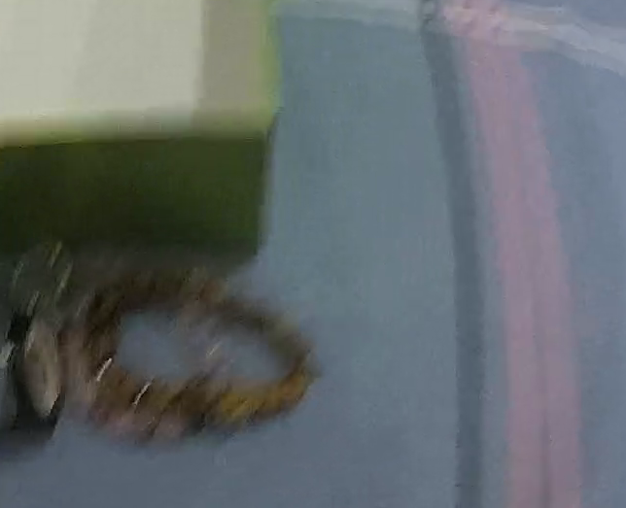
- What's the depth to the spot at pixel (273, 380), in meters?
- 0.194 meters
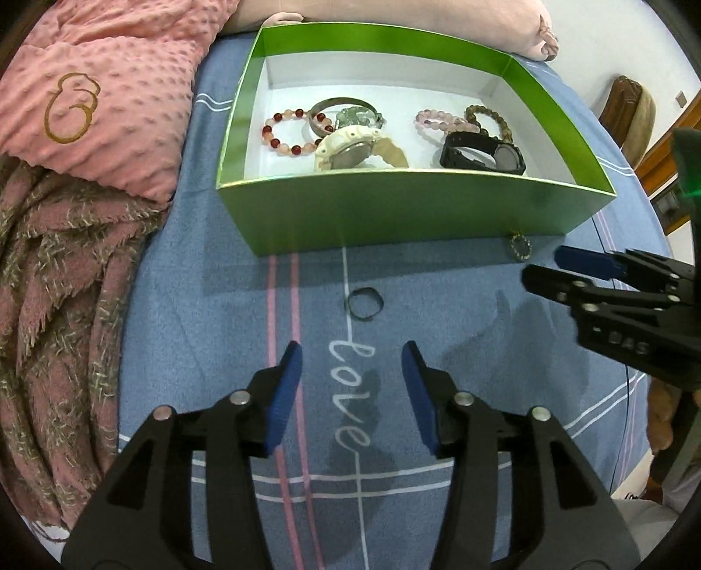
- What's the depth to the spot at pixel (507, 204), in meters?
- 0.139 meters
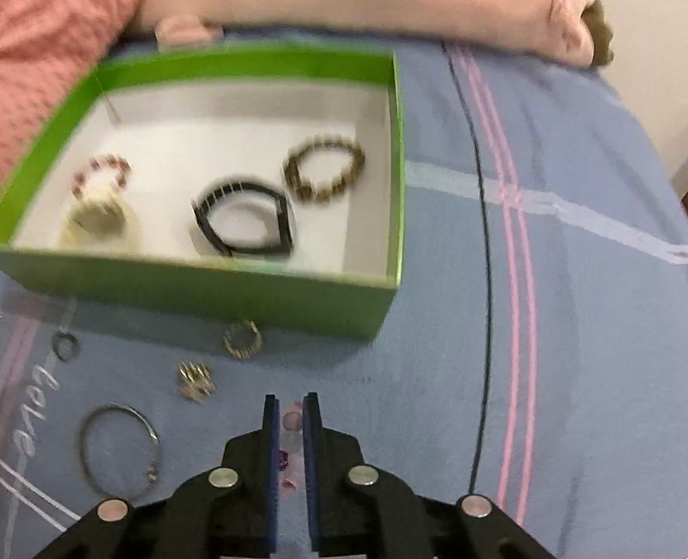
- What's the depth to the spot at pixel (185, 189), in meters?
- 0.265 meters
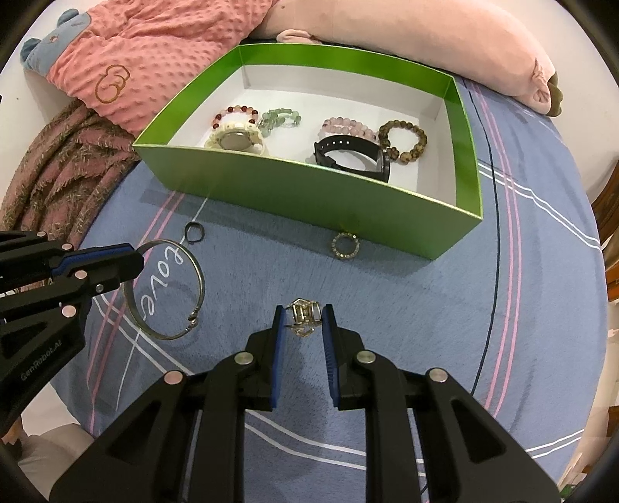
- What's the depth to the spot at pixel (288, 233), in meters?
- 0.198 meters
